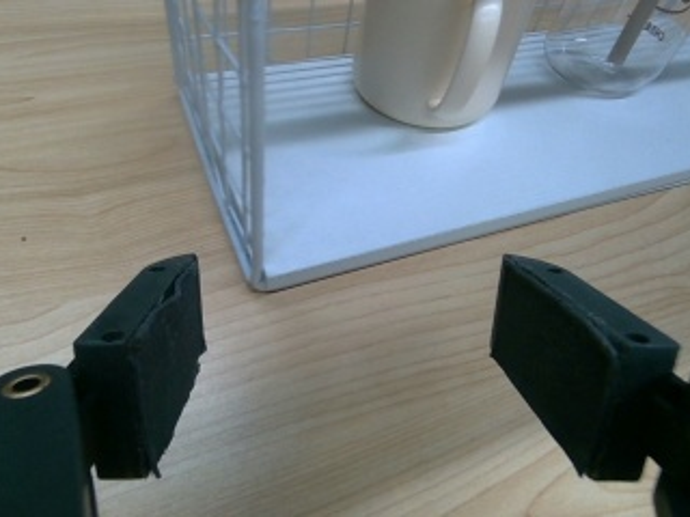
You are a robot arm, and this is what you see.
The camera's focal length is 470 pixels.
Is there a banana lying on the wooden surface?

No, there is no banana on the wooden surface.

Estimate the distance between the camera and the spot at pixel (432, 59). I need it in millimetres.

224 mm

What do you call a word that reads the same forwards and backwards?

A word that reads the same in both directions is called a palindrome.

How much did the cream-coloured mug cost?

Can't tell from the photo.

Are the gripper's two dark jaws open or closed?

Open.

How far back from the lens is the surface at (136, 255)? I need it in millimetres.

200 mm

